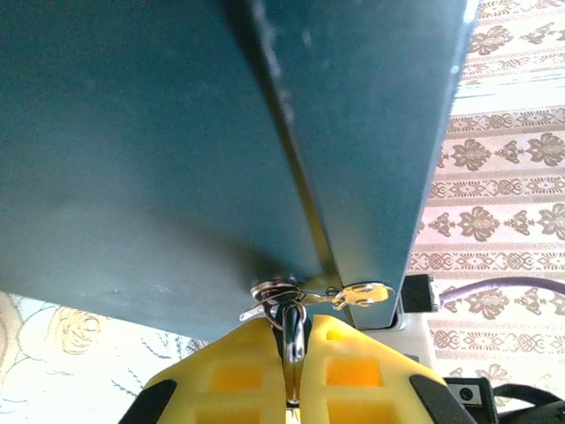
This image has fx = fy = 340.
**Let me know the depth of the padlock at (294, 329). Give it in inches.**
about 2.9 inches

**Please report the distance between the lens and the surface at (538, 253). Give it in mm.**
about 613 millimetres

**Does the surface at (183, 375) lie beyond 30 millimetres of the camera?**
yep

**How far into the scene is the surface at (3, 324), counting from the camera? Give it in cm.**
about 8.6 centimetres

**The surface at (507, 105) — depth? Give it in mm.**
about 681 millimetres

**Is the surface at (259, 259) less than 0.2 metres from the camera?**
yep

